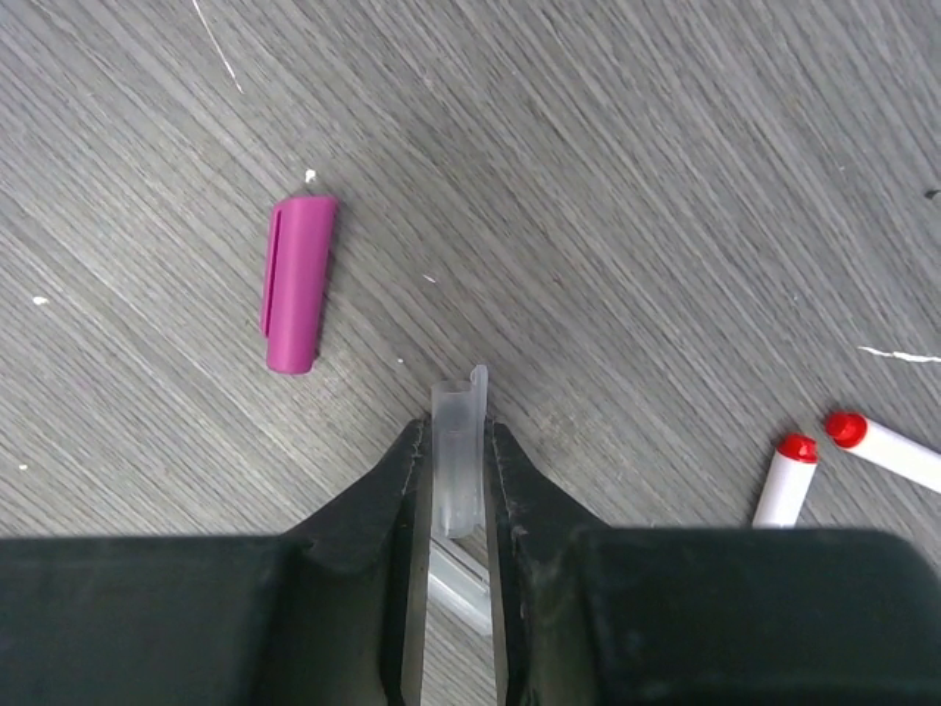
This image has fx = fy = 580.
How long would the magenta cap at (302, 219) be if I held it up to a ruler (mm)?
41 millimeters.
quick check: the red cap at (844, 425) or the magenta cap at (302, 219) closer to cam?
The magenta cap.
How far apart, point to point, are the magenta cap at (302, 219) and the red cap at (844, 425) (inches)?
5.7 inches.
